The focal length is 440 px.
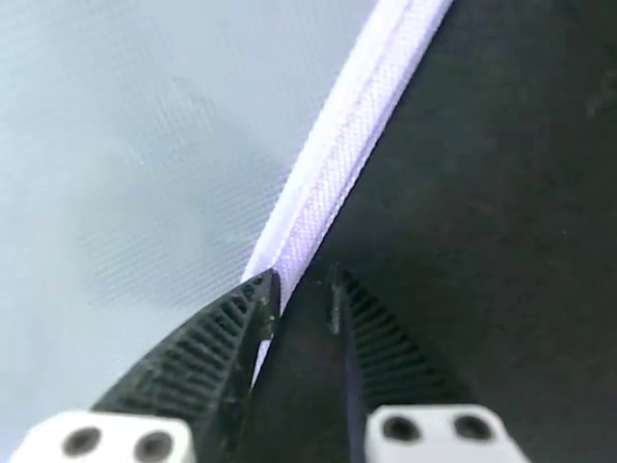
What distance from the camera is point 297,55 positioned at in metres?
0.12

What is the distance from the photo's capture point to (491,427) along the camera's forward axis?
77 millimetres

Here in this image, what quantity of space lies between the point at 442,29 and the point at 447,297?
75mm

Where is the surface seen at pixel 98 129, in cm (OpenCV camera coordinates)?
(-5.5, -2.6, 11.9)

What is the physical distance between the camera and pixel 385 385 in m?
0.09

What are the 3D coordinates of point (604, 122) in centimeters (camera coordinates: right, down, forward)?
(8.0, -2.7, 11.6)

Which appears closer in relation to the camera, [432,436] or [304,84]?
[432,436]

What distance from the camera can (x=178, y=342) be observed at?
0.10 meters

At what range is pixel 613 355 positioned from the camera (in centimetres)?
14.4

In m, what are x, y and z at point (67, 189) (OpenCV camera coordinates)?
(-0.067, -0.010, 0.125)

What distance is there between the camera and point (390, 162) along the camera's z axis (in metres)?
0.12

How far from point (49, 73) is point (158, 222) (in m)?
0.05

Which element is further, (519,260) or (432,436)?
(519,260)

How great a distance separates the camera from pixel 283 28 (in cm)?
11.2

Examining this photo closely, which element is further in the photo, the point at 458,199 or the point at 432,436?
the point at 458,199

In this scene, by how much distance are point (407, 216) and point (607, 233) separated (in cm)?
6.0

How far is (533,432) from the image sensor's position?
15.5 cm

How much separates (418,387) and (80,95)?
10.9 cm

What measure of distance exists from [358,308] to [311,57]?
0.07 metres

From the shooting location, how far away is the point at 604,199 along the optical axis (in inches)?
4.88

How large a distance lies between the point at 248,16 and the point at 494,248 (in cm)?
9.3
